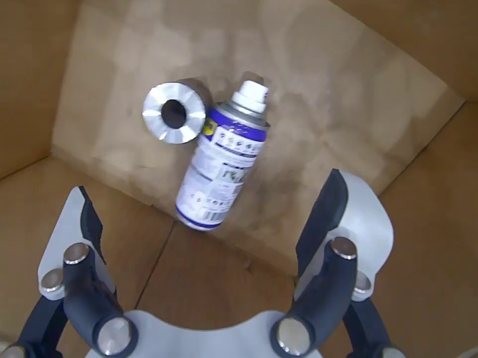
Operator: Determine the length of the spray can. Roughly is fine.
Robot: 12 centimeters
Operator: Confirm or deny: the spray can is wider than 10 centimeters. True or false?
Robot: false
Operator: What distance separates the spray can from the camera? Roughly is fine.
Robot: 17 centimeters
